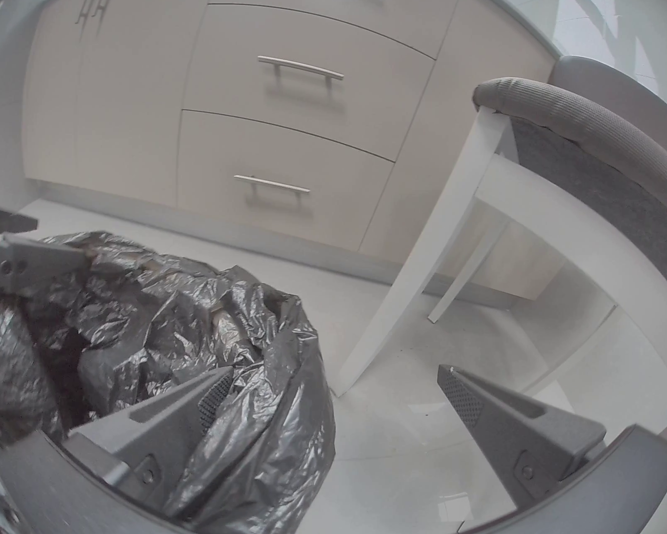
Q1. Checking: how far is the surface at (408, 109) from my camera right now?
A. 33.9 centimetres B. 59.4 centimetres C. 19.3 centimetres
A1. A

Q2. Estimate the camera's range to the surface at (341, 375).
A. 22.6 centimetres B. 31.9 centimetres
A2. B

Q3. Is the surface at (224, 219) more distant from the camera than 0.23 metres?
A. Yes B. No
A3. A

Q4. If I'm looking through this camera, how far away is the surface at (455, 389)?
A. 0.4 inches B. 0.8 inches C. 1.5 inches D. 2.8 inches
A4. D

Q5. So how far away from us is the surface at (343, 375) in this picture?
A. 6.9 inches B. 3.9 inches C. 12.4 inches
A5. C

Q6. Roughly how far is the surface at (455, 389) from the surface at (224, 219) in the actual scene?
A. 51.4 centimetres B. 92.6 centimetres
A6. A

